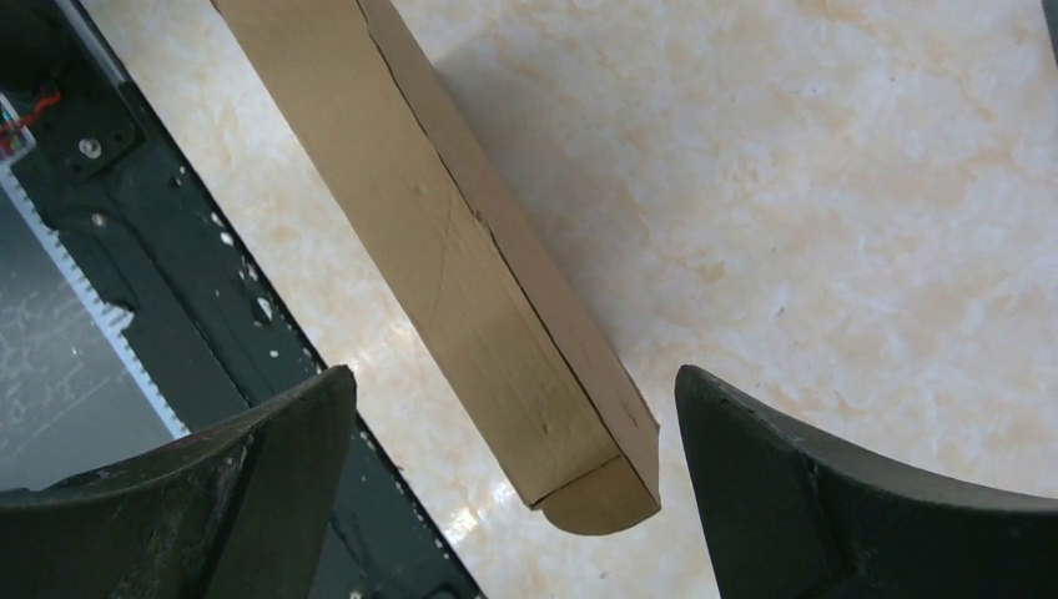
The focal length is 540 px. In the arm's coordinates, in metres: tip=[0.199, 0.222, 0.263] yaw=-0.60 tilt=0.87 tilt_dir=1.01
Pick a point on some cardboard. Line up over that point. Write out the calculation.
Cardboard: at (545, 389)
Where the gripper would land: (525, 354)
Offset right in the image: about 0.008 m
Offset up in the image: about -0.014 m
Image right, in the arm's axes = (cos(yaw), sin(yaw)) = (cos(-0.60), sin(-0.60)) = (0.825, -0.565)
Image up, in the arm's axes = (-sin(yaw), cos(yaw)) = (0.565, 0.825)
Move = offset right * image right + offset up * image up = 0.008 * (0.825, -0.565) + (-0.014) * (0.565, 0.825) = (-0.001, -0.016) m
Goal = tip + move = (0.199, 0.222) + (-0.001, -0.016) = (0.198, 0.206) m
Length of the move = sqrt((-0.001)^2 + (-0.016)^2) = 0.016 m
Lined up before the move (within 0.02 m)? 0.016 < 0.02, so yes
